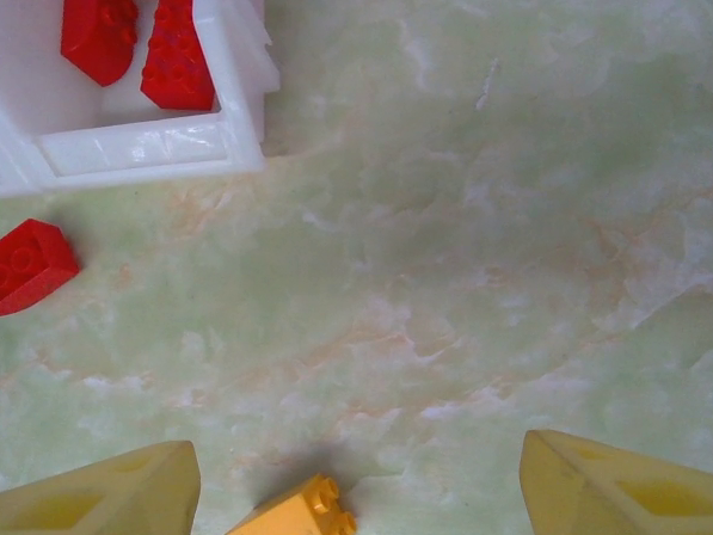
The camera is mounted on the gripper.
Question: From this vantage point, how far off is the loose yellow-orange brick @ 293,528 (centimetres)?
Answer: 18.0

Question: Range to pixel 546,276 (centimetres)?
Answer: 20.9

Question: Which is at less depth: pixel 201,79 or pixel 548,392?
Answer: pixel 548,392

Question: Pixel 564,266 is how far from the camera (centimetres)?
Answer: 20.8

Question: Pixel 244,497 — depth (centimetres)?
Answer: 21.7

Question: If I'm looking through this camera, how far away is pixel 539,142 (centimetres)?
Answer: 22.0

